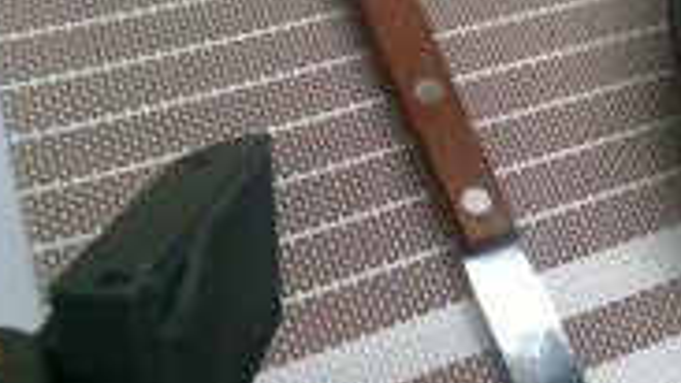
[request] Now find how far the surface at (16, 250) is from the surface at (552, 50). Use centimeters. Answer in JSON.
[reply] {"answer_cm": 12.6}
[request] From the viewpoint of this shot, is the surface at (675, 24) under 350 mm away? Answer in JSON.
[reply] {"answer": true}
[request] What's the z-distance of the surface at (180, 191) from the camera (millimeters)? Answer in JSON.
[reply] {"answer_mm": 89}
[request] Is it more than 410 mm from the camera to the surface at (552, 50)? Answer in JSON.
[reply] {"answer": false}
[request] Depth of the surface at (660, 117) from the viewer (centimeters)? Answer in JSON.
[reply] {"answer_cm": 18.5}
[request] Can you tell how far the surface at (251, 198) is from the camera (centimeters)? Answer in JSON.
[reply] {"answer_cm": 9.4}
